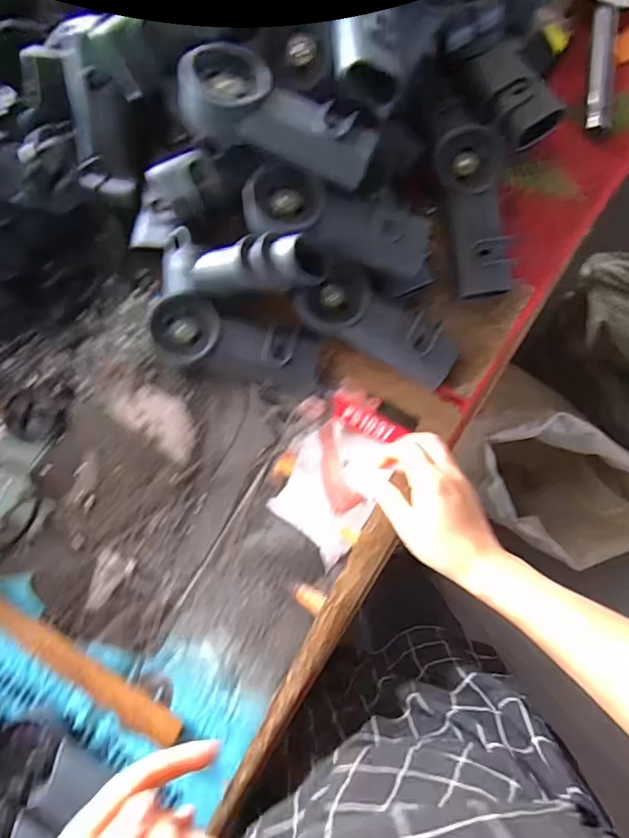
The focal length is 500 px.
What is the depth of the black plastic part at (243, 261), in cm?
45.2
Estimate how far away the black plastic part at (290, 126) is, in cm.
41.1
